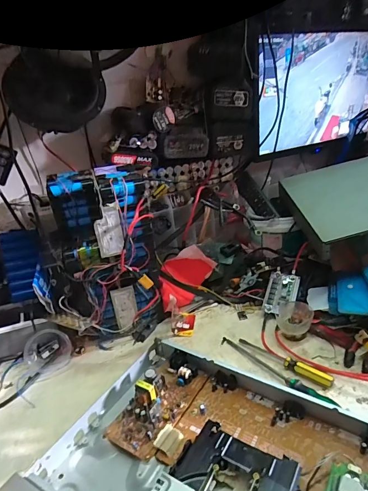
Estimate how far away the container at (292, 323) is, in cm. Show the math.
Opposite edges: (295, 301), (295, 341)
Actual size across the view ~ 7.3 cm
Apparent size = 341 - 301 = 40 px
Focal length ~ 340 px
Depth = focal length * actual size / apparent size = 340 * 7.3 / 40 = 62.0 cm
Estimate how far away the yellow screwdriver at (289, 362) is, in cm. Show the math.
Opposite edges: (238, 339), (333, 384)
Actual size across the view ~ 17.3 cm
Apparent size = sqrt((333 - 238)**2 + (384 - 339)**2) = 105 px
Depth = focal length * actual size / apparent size = 340 * 17.3 / 105 = 56.0 cm
